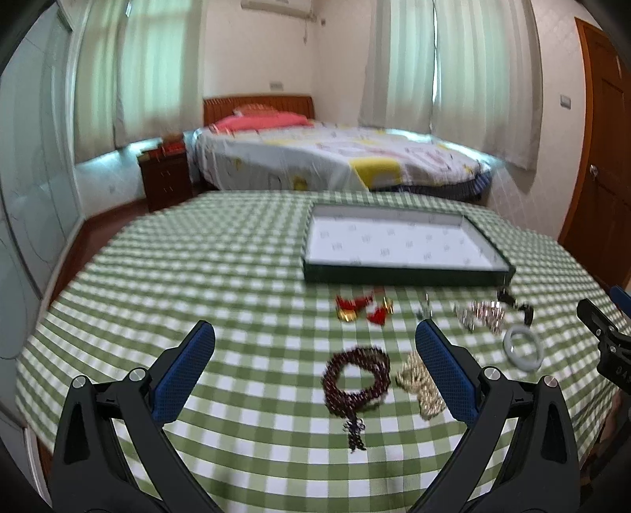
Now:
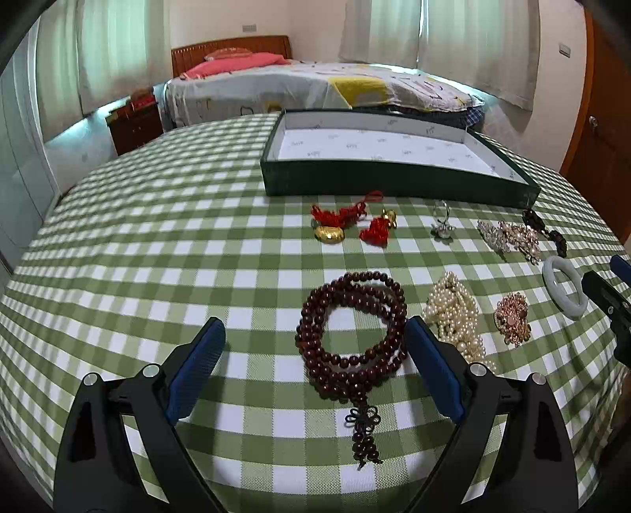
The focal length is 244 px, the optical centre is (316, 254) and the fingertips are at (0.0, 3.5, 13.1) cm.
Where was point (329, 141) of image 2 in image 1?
[349, 233]
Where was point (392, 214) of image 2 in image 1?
[390, 303]
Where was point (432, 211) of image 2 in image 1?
[420, 298]
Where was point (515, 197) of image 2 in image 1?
[492, 279]
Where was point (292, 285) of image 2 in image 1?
[323, 348]
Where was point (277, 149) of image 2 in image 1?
[310, 242]
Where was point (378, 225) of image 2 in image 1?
[380, 312]
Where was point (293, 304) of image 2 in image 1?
[323, 360]
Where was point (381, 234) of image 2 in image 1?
[381, 318]
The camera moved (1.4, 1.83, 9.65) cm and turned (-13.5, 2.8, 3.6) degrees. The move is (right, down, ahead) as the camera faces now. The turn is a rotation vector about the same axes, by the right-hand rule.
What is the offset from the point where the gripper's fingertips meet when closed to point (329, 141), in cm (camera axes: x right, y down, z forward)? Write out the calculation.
Same point in image 1: (349, 233)
Lens distortion: too large to triangulate
Depth by eye ~ 31.5 cm
Right of the camera ~ 1.9 cm
Down from the camera ~ -15.9 cm
Offset = (right, down, depth) - fingertips = (1.9, -15.9, 31.5) - (0.0, 3.5, 13.1) = (1.9, -19.4, 18.4) cm
Between the fingers? no
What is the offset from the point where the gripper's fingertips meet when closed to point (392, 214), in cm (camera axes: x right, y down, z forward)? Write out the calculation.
Same point in image 1: (390, 303)
Lens distortion: too large to triangulate
Depth by eye ~ 19.1 cm
Right of the camera ~ 6.2 cm
Down from the camera ~ -3.3 cm
Offset = (right, down, depth) - fingertips = (6.2, -3.3, 19.1) - (0.0, 3.5, 13.1) = (6.2, -6.8, 6.0) cm
Between the fingers? no
